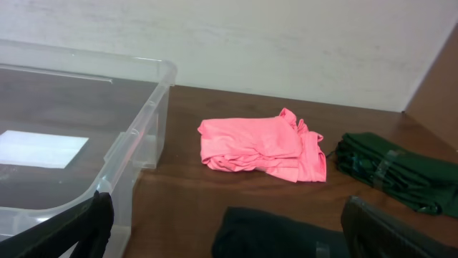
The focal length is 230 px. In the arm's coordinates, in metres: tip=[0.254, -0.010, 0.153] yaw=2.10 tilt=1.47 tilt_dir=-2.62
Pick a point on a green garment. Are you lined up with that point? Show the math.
Green garment: at (417, 178)
Where the gripper would land if lowered vertically: below the image
Gap right in the image ≈ 0.282 m
Gap up in the image ≈ 0.186 m
Image right, in the arm's axes = (cos(yaw), sin(yaw)) = (cos(2.10), sin(2.10)) = (-0.505, 0.863)
Image up, in the arm's axes = (-sin(yaw), cos(yaw)) = (-0.863, -0.505)
Move = gap right * image right + gap up * image up = 0.282 * (-0.505, 0.863) + 0.186 * (-0.863, -0.505) = (-0.303, 0.149) m
New position = tip + move = (0.254, -0.010) + (-0.303, 0.149) = (-0.049, 0.139) m
Distance to move = sqrt((-0.303)^2 + 0.149^2) = 0.338 m
Lined up (within 0.02 m)? 0.338 >= 0.02, so no
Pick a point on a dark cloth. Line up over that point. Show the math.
Dark cloth: at (258, 233)
Where the gripper would land if lowered vertically: below the image
Gap right in the image ≈ 0.046 m
Gap up in the image ≈ 0.092 m
Image right, in the arm's axes = (cos(yaw), sin(yaw)) = (cos(2.10), sin(2.10)) = (-0.505, 0.863)
Image up, in the arm's axes = (-sin(yaw), cos(yaw)) = (-0.863, -0.505)
Move = gap right * image right + gap up * image up = 0.046 * (-0.505, 0.863) + 0.092 * (-0.863, -0.505) = (-0.103, -0.007) m
New position = tip + move = (0.254, -0.010) + (-0.103, -0.007) = (0.151, -0.017) m
Distance to move = sqrt((-0.103)^2 + (-0.007)^2) = 0.103 m
Lined up before the move (within 0.02 m)? 0.103 >= 0.02, so no
